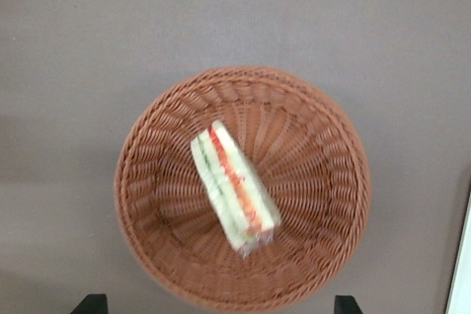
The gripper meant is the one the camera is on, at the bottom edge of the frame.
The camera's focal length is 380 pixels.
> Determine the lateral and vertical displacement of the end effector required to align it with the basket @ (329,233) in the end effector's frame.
right 110 mm and down 68 mm
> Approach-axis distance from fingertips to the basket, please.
306 mm
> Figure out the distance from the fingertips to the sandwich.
233 mm
